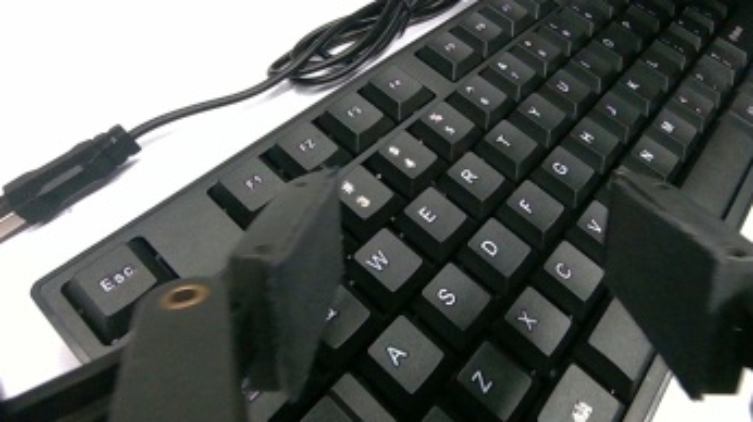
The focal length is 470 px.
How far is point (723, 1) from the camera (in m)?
0.229
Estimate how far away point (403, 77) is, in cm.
16.0
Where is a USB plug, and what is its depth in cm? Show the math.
Location: (53, 185)
Edge pixels: (40, 167), (62, 207)
Size in pixels = √((62 - 40)² + (207 - 167)²) = 46 px
True size ≈ 1.3 cm
Distance = focal length · true size / size in pixels = 470 · 1.3 / 46 = 13.3 cm
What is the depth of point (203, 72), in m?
0.178
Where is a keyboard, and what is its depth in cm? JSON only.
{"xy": [621, 64], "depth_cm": 18.8}
